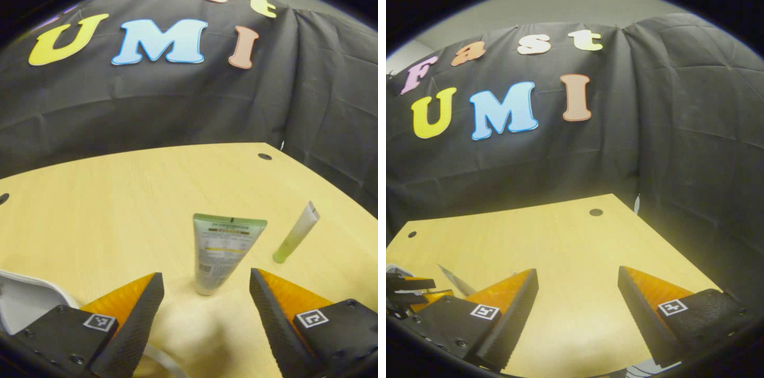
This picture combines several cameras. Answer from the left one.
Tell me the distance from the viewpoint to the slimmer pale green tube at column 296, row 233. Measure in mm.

238

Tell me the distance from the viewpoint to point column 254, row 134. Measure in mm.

1006

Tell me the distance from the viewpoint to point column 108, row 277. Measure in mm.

249

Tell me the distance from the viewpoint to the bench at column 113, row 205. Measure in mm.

402

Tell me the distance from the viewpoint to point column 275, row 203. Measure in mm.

460

